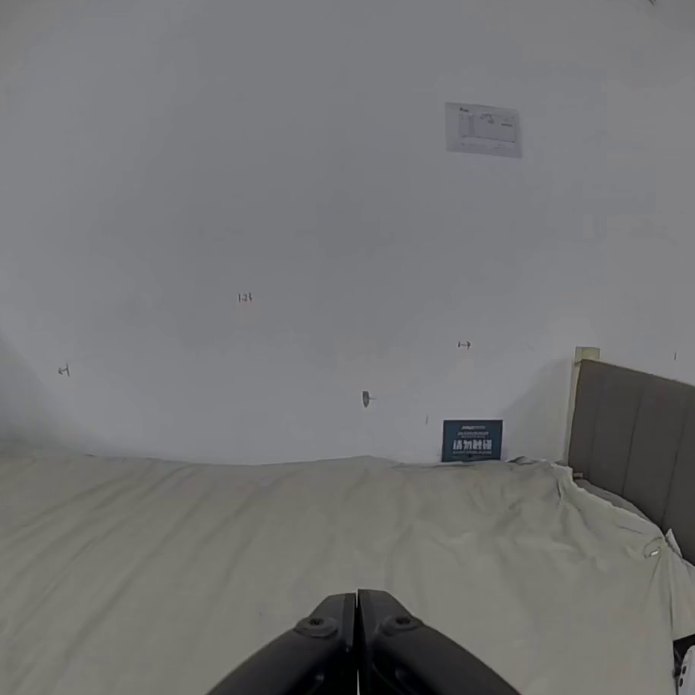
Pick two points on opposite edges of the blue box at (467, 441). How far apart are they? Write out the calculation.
Actual span ≈ 17.8 cm
Endpoints: (442, 441), (501, 441)
Span in the image = 501 − 442 = 59 px
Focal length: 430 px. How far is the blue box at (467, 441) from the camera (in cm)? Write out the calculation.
Distance from the camera = focal length × actual span ÷ span in the image = 430 × 17.8 ÷ 59 = 129.7 cm
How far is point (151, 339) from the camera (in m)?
1.17
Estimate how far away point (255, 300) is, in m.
1.15
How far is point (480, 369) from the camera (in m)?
1.19
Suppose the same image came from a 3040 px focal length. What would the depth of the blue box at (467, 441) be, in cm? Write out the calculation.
Distance from the camera = focal length × actual span ÷ span in the image = 3040 × 17.8 ÷ 59 = 917.2 cm
